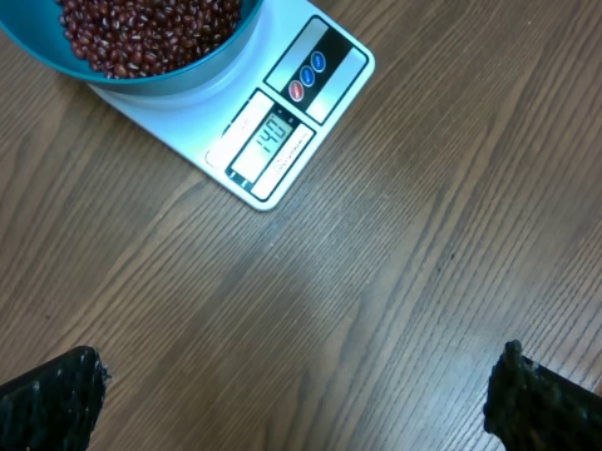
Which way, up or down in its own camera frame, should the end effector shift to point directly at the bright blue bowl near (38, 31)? up
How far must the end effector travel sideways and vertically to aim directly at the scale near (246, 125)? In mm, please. 42 millimetres to the left, 7 millimetres up
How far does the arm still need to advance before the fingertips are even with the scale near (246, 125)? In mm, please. roughly 232 millimetres
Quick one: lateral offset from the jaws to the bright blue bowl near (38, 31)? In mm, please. 160 millimetres to the left
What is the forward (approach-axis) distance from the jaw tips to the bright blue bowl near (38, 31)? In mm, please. roughly 200 millimetres
